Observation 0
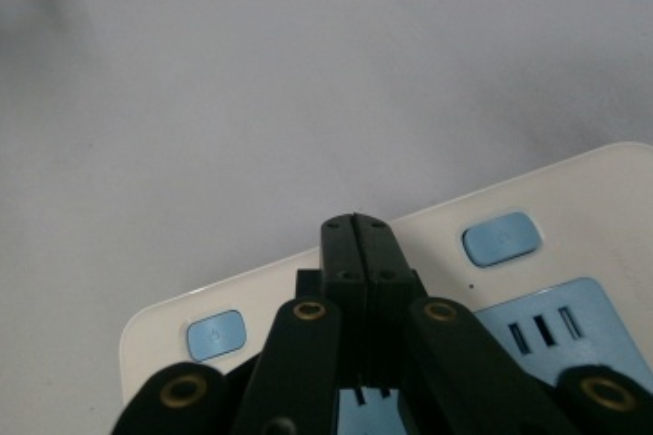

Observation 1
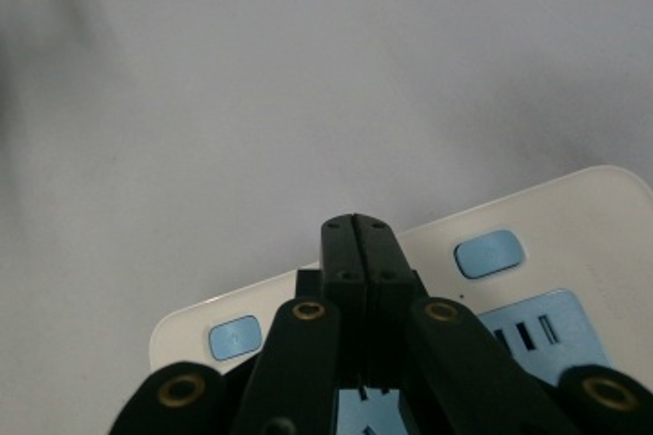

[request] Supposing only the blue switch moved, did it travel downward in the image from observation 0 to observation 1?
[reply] no
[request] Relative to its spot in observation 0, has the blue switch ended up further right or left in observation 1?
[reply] right
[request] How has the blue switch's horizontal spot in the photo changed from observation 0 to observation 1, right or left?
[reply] right
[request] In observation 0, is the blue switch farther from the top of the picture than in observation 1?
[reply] yes
